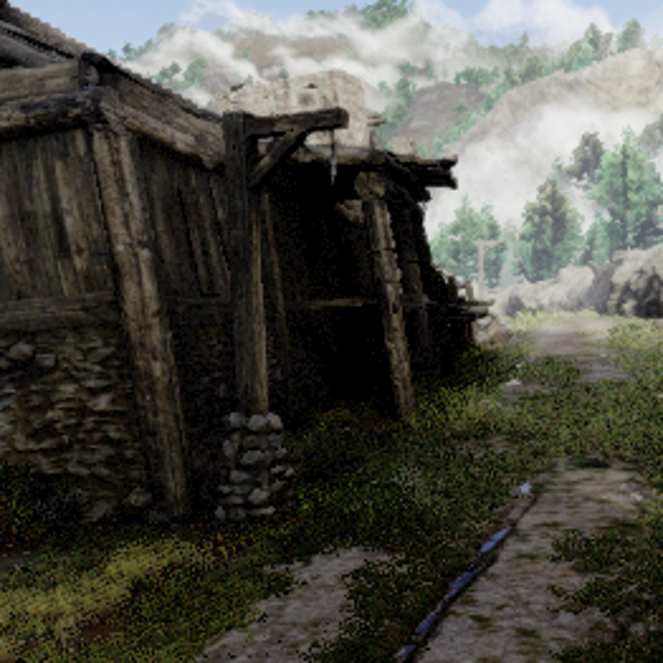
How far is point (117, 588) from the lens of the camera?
7439 mm

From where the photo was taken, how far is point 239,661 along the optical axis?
582cm

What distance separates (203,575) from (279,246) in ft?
29.6

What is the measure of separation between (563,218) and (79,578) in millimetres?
74087

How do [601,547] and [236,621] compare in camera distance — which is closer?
[236,621]

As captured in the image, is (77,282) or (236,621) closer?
(236,621)

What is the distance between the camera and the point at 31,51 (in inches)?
442

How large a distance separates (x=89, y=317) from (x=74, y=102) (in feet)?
8.58

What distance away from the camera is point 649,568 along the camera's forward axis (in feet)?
22.0

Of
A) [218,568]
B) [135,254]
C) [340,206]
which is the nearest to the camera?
[218,568]

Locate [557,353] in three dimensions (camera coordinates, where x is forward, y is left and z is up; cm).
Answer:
(2231, -642, -67)

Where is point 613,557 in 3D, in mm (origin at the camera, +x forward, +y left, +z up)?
(7058, -2618, -2110)

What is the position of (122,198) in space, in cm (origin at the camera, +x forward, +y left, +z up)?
(1061, 249, 154)

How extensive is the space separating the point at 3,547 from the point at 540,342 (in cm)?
1853

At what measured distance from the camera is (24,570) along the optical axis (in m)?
8.36

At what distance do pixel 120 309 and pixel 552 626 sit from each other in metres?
6.85

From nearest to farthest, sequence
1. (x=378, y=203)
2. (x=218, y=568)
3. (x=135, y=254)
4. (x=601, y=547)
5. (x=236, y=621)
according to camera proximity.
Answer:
(x=236, y=621) < (x=601, y=547) < (x=218, y=568) < (x=135, y=254) < (x=378, y=203)

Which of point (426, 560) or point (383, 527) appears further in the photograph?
point (383, 527)

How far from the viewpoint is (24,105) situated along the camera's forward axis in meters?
11.0

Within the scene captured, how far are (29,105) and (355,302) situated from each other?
20.7ft

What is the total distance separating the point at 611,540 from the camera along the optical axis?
7412mm

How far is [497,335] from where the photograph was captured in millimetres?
26677

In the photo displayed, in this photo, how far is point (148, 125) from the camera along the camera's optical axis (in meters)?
11.7
